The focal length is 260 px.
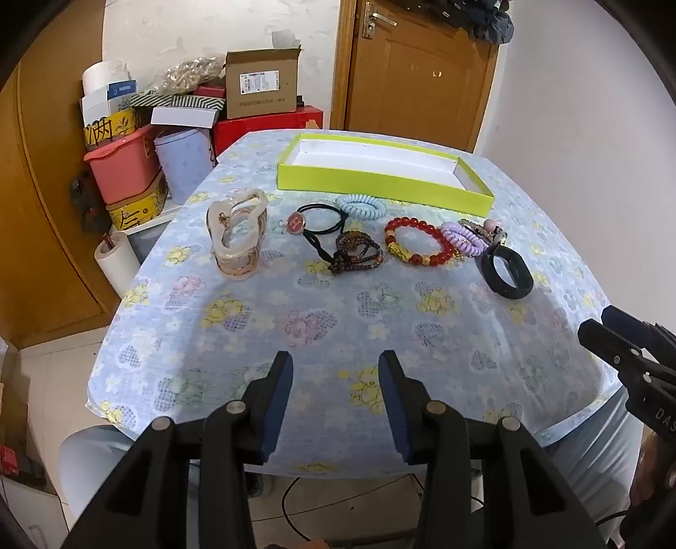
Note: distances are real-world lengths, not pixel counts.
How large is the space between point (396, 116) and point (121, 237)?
4.013 ft

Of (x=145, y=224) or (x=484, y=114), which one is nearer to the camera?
(x=145, y=224)

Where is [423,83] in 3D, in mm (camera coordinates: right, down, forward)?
(418, -964, 875)

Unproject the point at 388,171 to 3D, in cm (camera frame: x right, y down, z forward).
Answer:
(8.2, -17.8, 35.6)

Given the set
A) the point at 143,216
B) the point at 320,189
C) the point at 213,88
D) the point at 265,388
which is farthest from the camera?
the point at 143,216

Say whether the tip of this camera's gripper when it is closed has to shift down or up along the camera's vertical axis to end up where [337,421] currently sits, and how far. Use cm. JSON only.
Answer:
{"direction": "down", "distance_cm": 3.8}

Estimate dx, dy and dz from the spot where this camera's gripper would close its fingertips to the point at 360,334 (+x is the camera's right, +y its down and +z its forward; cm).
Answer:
(1.7, -0.5, 4.0)

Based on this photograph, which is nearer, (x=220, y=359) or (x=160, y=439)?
(x=160, y=439)

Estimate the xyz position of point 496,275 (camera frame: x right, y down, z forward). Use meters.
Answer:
(0.148, -0.013, 0.204)

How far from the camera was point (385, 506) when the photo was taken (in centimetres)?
44.0

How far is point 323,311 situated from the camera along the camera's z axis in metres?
0.181

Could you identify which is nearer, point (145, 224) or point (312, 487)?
point (312, 487)

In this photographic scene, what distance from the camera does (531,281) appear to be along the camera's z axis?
7.94 inches

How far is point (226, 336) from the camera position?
0.160 metres

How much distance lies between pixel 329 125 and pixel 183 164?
64.2cm

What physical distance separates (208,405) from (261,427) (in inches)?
3.23

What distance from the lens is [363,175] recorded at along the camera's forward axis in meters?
0.274

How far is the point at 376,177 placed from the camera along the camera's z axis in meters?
0.275

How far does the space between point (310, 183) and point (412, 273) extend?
16.2 centimetres

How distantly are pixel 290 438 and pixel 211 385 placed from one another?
57 millimetres

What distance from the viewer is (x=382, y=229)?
252 millimetres

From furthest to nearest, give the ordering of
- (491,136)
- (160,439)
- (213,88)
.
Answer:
1. (491,136)
2. (213,88)
3. (160,439)

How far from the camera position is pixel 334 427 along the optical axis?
127 mm

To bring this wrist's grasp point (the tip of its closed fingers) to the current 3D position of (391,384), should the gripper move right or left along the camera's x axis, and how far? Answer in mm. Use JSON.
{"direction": "right", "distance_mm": 22}

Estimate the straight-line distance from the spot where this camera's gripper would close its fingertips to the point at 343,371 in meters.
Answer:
0.026

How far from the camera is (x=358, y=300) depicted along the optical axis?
19.0cm

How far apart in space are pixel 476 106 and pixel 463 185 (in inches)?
48.65
